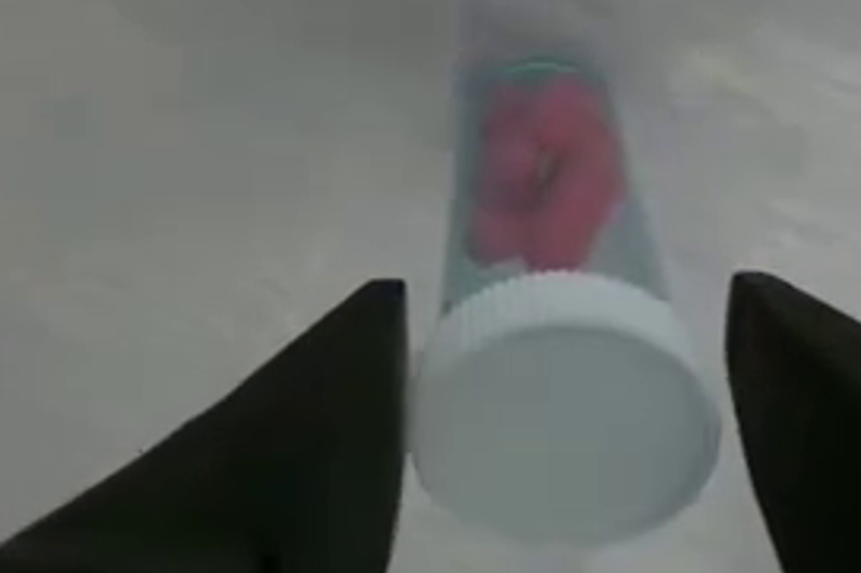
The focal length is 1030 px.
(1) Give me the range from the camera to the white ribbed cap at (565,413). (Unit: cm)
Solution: 9.3 centimetres.
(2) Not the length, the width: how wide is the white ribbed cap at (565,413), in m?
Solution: 0.027 metres wide.
